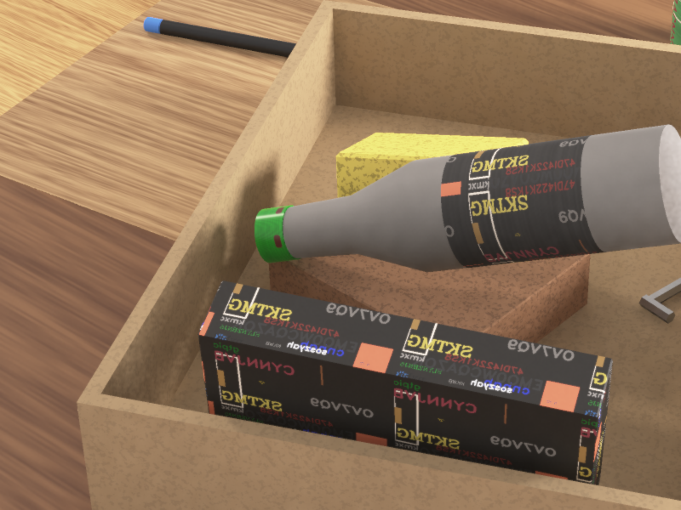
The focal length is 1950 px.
Camera distance of point (x=231, y=509)? [cm]
About 94.5 cm

Looking at this photo, is the box at pixel (x=404, y=382) or point (x=224, y=3) farther from where the picture was taken?
Point (x=224, y=3)

Depth of point (x=435, y=218) from the viewer? [cm]
About 99.8 cm

What's the distance from my viewpoint to the pen at pixel (x=219, y=36)? [cm]
About 133.5 cm

